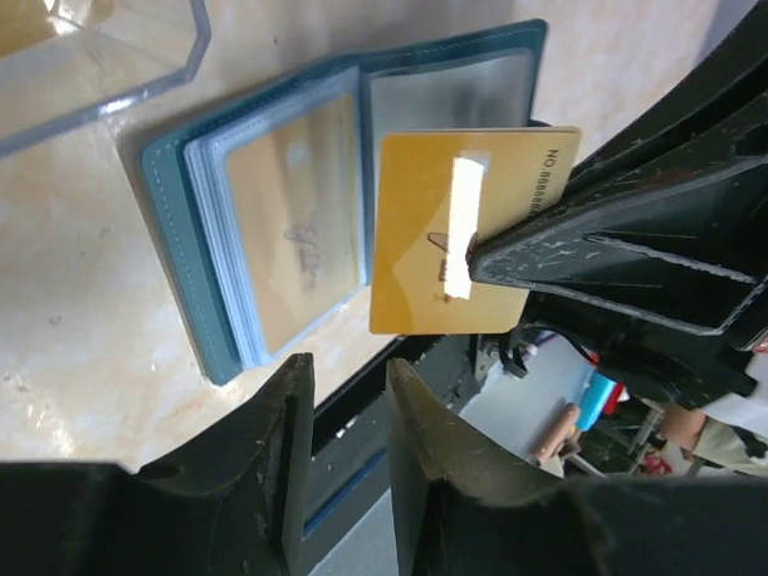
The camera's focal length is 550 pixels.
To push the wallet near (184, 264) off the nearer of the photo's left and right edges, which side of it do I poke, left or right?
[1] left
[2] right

2

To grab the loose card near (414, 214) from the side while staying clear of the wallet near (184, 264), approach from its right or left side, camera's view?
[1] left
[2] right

2

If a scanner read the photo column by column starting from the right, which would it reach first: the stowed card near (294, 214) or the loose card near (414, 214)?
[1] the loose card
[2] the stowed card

1

